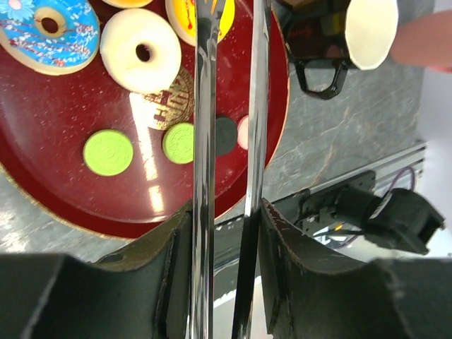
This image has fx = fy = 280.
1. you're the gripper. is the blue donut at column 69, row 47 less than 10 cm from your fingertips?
No
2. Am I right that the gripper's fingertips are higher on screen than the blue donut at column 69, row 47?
No
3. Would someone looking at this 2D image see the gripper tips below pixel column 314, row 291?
No
